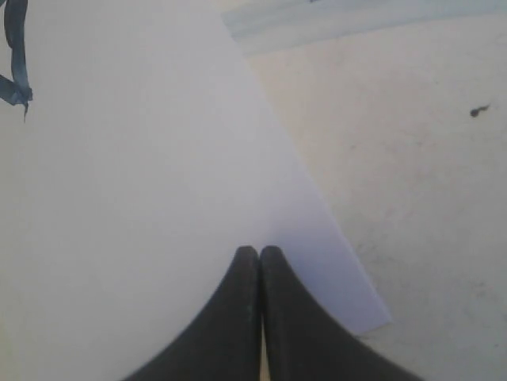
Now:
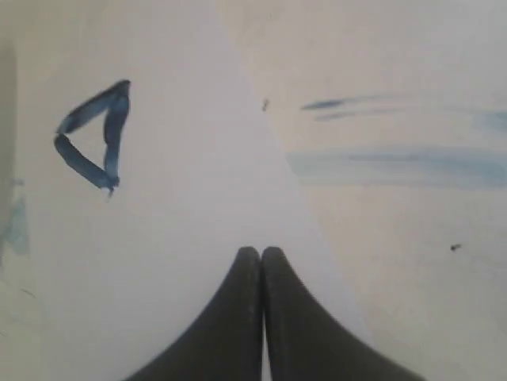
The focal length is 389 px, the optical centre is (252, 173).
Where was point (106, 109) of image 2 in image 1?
[4, 2]
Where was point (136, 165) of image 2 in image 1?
[46, 68]
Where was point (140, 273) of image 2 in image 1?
[75, 204]
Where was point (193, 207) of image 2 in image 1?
[118, 113]
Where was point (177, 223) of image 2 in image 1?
[103, 137]
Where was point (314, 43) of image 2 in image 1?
out of view
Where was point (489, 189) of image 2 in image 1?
out of view
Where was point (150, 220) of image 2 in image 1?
[74, 137]
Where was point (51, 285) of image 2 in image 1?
out of view
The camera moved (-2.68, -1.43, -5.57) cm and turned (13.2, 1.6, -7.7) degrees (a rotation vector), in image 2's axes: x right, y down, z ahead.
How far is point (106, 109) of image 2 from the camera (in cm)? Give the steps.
In image 1: (4, 2)
Lens distortion: small
With the camera's turn undone = (4, 2) rotated by (-13.2, -1.6, 7.7) degrees = (27, 69)
Disparity in x = 27 - 106 = -79 px
Pixels from centre = 27 - 252 = -225 px
Depth = (focal length × move right - pixels from centre × move ahead) / disparity = (389 × (-2.68) - (-225) × (-5.57)) / (-79) = (-1042.52 - 1253.25) / (-79) = -2295.77 / (-79) = 29.1 cm
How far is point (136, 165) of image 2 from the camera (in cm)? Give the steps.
In image 1: (46, 68)
Lens distortion: small
With the camera's turn undone = (46, 68) rotated by (-13.2, -1.6, 7.7) degrees = (51, 133)
Disparity in x = 51 - 136 = -85 px
Pixels from centre = 51 - 252 = -201 px
Depth = (focal length × move right - pixels from centre × move ahead) / disparity = (389 × (-2.68) - (-201) × (-5.57)) / (-85) = (-1042.52 - 1119.57) / (-85) = -2162.09 / (-85) = 25.4 cm
